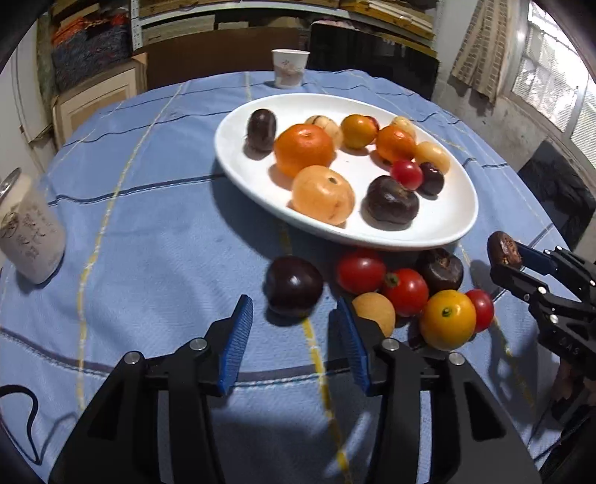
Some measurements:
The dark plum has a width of 0.030 m.
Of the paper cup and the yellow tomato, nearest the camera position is the yellow tomato.
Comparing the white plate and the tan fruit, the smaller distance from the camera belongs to the tan fruit.
